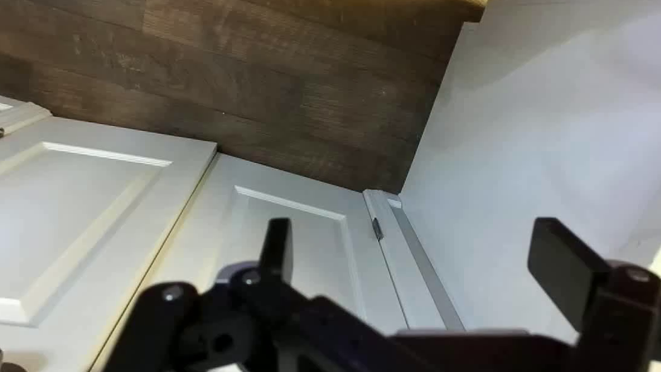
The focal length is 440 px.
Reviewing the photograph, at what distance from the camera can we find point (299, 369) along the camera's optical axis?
0.317ft

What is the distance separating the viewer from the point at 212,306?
111 millimetres

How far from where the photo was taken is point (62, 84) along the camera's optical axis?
1.227 metres

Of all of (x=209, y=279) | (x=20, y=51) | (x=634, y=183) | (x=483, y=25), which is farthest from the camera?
(x=20, y=51)

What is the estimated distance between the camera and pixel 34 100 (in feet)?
4.054

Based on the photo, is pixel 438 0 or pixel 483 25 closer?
pixel 483 25

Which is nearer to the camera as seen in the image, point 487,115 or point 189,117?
point 487,115

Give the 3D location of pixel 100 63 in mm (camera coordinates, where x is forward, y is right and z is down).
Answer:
(1213, -624, -333)

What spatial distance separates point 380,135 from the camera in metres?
1.343

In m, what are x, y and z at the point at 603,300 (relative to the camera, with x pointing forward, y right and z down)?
(0.101, 0.062, 0.026)

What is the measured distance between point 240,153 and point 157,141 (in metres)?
0.234

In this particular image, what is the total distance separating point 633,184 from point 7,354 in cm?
73.8

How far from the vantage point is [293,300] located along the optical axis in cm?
10.2

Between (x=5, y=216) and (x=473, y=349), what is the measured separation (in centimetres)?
84.8

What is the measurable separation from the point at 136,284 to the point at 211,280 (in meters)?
0.132

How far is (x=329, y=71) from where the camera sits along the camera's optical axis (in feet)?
4.147

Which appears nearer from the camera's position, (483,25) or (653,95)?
(653,95)

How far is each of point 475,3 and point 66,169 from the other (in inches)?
42.99

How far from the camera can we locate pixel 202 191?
3.487 ft

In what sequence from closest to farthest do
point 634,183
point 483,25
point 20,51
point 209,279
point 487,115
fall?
point 634,183, point 209,279, point 487,115, point 483,25, point 20,51

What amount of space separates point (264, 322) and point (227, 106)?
124.2cm

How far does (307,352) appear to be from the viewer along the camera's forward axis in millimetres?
87

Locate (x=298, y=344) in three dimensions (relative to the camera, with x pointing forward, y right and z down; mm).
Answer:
(88, -7, 32)
